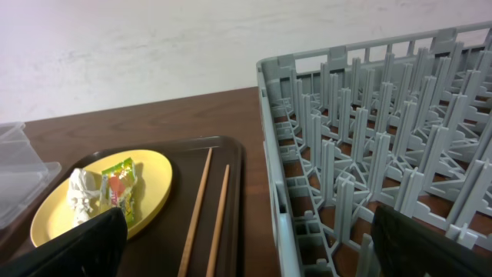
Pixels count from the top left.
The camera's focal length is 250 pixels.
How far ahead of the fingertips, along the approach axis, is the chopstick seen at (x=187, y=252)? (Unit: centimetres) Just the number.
11.8
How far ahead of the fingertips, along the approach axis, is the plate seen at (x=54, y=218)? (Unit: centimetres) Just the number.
18.6
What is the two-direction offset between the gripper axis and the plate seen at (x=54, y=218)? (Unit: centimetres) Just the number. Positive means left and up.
[25.8, -16.8]
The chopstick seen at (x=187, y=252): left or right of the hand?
left
